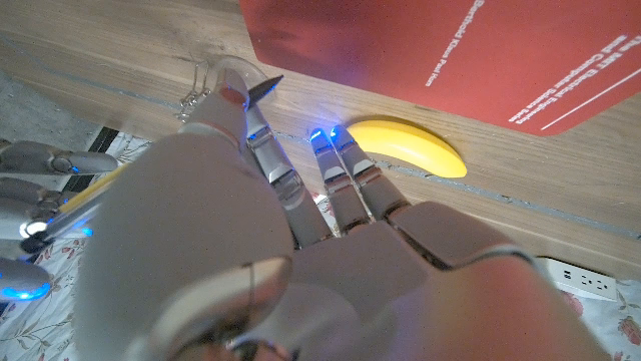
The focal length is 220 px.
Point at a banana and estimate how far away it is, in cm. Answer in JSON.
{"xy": [391, 138], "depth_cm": 25.0}
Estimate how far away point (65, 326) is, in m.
0.551
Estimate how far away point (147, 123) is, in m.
0.536
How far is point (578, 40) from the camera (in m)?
0.109
